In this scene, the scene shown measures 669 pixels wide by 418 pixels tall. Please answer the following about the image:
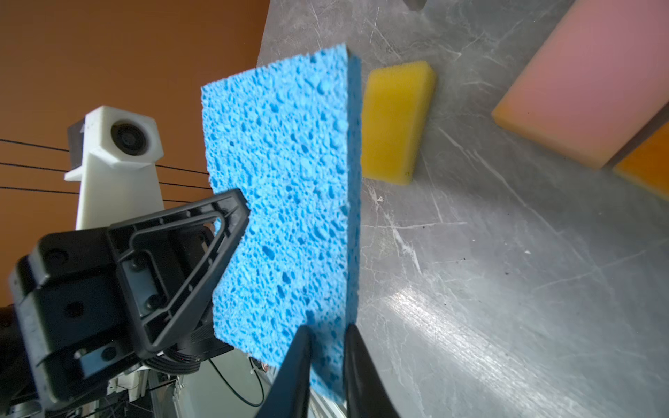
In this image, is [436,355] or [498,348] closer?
[498,348]

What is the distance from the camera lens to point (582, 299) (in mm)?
159

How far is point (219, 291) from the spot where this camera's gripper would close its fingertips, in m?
0.058

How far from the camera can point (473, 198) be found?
0.683 feet

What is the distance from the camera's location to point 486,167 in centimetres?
20.3

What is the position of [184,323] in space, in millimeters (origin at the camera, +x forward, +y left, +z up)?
(117, 71, -56)

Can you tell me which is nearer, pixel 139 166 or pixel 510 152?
pixel 139 166

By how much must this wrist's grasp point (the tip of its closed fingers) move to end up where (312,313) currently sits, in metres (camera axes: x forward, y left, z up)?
(-0.003, 0.005, 0.010)

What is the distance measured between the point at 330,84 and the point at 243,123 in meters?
0.043

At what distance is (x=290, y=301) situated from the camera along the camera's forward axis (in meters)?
0.094

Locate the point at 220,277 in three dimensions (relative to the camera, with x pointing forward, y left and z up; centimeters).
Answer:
(11.6, 5.3, -3.5)

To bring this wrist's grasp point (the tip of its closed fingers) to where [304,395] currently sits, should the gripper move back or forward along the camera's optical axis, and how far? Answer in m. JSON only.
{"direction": "back", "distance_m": 0.028}

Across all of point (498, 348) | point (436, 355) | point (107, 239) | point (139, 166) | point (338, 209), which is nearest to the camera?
point (338, 209)

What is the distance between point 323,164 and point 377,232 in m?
0.203

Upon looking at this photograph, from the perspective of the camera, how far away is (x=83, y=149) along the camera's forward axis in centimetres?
14.2

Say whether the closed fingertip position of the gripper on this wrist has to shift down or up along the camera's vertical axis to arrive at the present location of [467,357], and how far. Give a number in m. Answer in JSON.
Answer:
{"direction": "down", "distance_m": 0.075}

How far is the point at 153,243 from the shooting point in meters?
0.127

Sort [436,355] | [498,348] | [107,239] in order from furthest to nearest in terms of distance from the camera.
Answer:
[436,355] → [498,348] → [107,239]

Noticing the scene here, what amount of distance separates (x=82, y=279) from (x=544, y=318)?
28.6cm

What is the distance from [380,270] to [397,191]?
0.279 ft

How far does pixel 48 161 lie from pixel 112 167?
1.444ft

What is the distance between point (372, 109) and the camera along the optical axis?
26.0 centimetres

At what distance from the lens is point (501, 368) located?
7.31 inches

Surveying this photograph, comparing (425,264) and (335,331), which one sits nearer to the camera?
(335,331)

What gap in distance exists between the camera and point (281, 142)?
3.57 inches

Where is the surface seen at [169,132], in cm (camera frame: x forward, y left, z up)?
(50.4, 33.8, 14.1)
